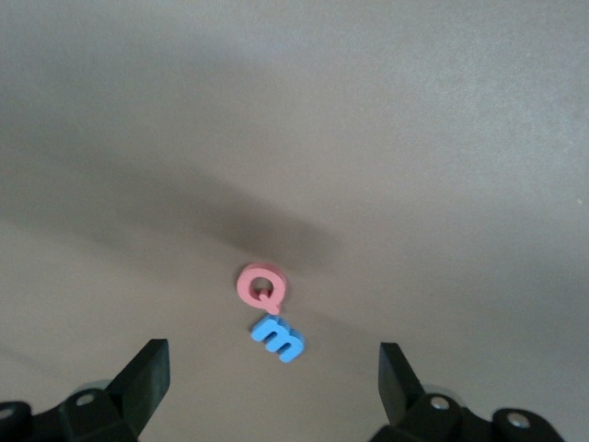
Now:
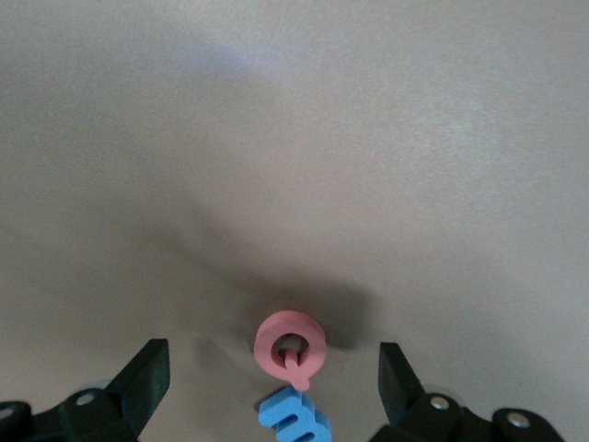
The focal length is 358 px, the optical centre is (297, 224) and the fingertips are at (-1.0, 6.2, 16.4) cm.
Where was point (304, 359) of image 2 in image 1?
[271, 293]
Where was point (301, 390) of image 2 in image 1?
[275, 314]
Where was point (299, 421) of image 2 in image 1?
[278, 335]
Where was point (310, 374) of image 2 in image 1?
[278, 302]
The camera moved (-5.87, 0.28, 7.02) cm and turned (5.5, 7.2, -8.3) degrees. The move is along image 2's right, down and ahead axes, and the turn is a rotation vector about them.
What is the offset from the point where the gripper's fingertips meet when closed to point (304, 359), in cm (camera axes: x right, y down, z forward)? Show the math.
Same point in image 1: (271, 293)
Lens distortion: small
With the camera's turn undone = (271, 293) rotated by (-5.5, -7.2, 8.3) degrees = (211, 323)
Shift in x = 211 − 304 = -93 px
Pixels from centre = 211 − 297 = -86 px
Depth = (focal length × move right − pixels from centre × move ahead) / shift = (358 × (-5.87) − (-86) × 7.02) / (-93) = (-2101.46 − (-603.72)) / (-93) = -1497.74 / (-93) = 16.1 cm
Right of the camera = (x − centre x) × depth / focal length = (304 − 297) × 16.1 / 358 = 0.3 cm
Down from the camera = (y − centre y) × depth / focal length = (359 − 224) × 16.1 / 358 = 6.1 cm
Offset = (right, down, depth) − fingertips = (0.3, 6.1, 16.1) − (-1.0, 6.2, 16.4) = (1.3, -0.1, -0.3) cm
Between the fingers? yes
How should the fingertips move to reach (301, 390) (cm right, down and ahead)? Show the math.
Same point in image 1: (275, 314)
Lens distortion: small
With the camera's turn undone = (275, 314) rotated by (-5.5, -7.2, 8.3) degrees = (212, 346)
Shift in x = 212 − 301 = -89 px
Pixels from centre = 212 − 297 = -85 px
Depth = (focal length × move right − pixels from centre × move ahead) / shift = (358 × (-5.87) − (-85) × 7.02) / (-89) = (-2101.46 − (-596.7)) / (-89) = -1504.76 / (-89) = 16.9 cm
Right of the camera = (x − centre x) × depth / focal length = (301 − 297) × 16.9 / 358 = 0.2 cm
Down from the camera = (y − centre y) × depth / focal length = (390 − 224) × 16.9 / 358 = 7.8 cm
Offset = (right, down, depth) − fingertips = (0.2, 7.8, 16.9) − (-1.0, 6.2, 16.4) = (1.2, 1.6, 0.5) cm
Between the fingers? maybe
